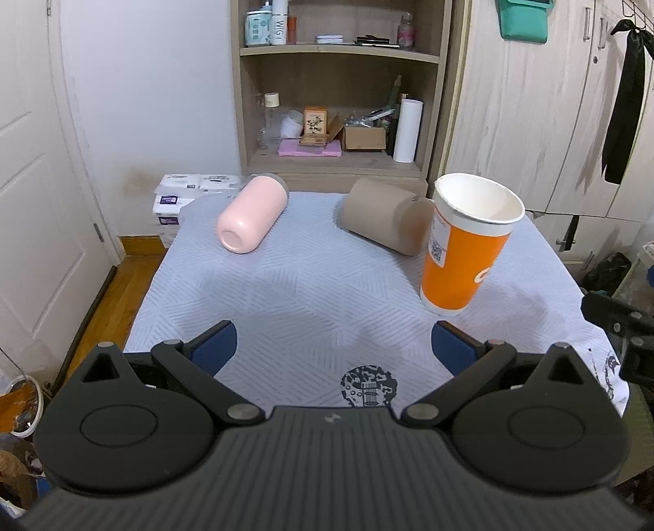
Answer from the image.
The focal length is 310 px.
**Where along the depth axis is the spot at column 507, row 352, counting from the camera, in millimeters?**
I'd say 82 mm.

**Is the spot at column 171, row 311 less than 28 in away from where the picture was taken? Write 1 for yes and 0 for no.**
1

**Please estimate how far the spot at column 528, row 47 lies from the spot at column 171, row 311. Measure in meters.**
Roughly 0.837 m in a straight line.

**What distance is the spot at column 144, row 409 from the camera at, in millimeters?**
Roughly 54 mm from the viewpoint.

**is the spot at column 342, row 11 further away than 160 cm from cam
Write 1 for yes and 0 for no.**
0

